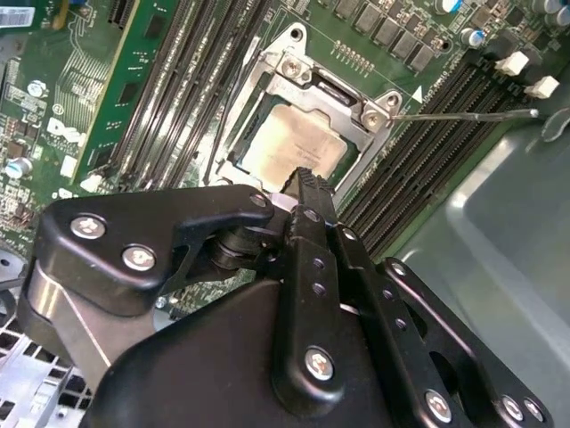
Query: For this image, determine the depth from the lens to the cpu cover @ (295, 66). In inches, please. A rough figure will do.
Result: Its depth is about 6 in.
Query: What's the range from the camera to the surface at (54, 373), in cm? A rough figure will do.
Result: The camera is 23 cm from the surface at (54, 373).
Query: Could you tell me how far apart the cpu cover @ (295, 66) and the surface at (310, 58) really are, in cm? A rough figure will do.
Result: About 1 cm apart.
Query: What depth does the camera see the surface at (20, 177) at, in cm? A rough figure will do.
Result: The surface at (20, 177) sits about 19 cm away.
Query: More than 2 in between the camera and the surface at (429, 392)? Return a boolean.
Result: True
